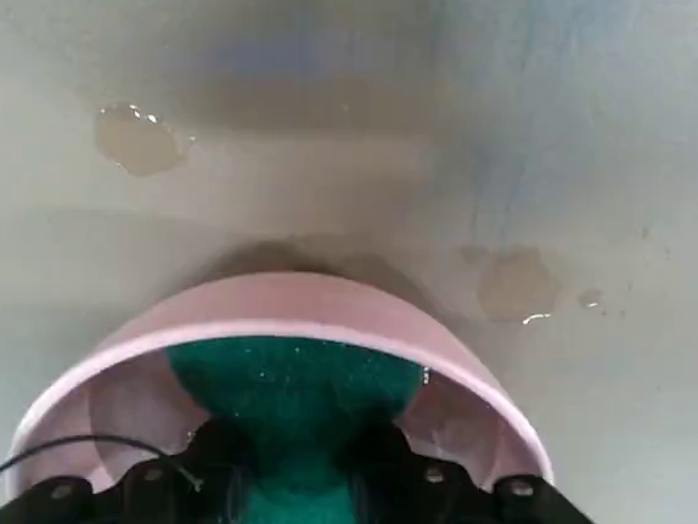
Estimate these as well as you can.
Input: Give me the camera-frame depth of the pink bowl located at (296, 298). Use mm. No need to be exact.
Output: 99 mm.
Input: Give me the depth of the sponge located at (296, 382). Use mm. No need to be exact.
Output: 121 mm.
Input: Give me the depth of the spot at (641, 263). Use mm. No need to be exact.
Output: 143 mm.
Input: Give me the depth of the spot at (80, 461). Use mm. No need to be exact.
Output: 129 mm.
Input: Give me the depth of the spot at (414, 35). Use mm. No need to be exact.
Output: 114 mm.
